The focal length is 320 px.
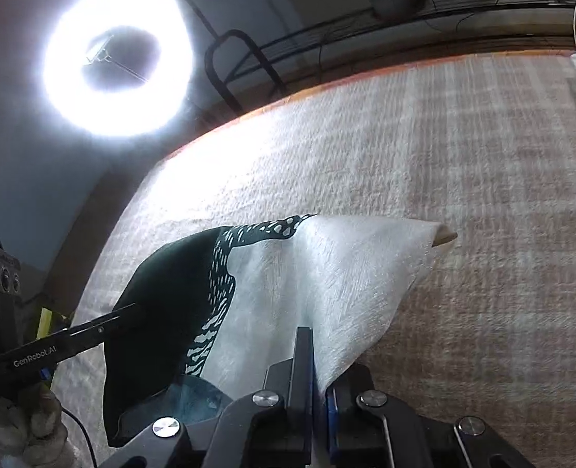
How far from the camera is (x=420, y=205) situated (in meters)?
0.209

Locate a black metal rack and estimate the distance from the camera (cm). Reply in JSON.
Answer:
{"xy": [438, 12], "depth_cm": 61.5}

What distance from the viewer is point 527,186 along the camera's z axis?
0.554 ft

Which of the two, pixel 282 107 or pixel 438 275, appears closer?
pixel 438 275

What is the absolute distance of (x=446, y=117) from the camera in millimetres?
246

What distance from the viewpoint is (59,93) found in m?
0.412

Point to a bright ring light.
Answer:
[118,64]

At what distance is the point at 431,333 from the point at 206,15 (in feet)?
3.805

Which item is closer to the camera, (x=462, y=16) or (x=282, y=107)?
(x=282, y=107)

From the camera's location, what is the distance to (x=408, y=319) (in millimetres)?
170

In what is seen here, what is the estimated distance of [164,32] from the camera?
1.417 ft

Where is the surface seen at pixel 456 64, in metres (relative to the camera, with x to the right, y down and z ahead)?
(0.187, -0.197, 0.288)

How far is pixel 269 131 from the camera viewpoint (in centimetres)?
40.8

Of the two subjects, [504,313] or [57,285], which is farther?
[57,285]

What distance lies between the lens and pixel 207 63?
3.035 feet

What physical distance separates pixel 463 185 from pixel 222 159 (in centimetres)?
32.9

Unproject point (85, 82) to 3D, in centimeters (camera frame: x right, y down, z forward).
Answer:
(-35.4, -26.3, 42.3)

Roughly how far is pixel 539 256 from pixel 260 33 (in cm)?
147.1

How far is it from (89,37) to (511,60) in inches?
23.72
